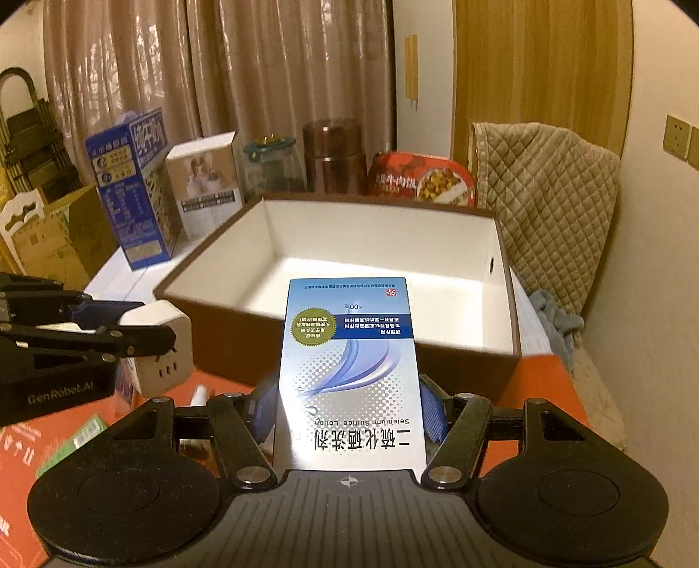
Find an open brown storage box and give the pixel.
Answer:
[503,350]

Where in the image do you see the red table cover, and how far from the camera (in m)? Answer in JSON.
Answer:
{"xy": [546, 376], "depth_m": 0.323}

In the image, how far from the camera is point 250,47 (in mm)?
1072

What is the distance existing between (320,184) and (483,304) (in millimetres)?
346

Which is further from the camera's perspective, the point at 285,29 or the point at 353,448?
the point at 285,29

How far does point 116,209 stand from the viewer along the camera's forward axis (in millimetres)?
455

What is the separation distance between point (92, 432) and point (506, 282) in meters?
0.431

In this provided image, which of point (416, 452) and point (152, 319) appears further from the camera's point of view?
point (152, 319)

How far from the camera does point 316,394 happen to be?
12.4 cm

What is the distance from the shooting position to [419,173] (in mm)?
549

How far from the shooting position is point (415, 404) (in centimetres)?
12.0

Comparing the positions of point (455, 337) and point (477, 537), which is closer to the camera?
point (477, 537)

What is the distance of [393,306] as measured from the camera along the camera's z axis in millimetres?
146

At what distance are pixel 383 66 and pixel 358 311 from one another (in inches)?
55.23

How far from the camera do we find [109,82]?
3.317 feet

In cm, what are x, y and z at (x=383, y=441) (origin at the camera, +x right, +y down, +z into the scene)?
(1.3, 5.1, 11.2)

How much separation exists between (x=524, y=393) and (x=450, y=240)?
0.728ft

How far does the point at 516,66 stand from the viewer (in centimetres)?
47.5

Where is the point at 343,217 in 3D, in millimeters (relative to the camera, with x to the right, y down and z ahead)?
(-7, -120, 449)
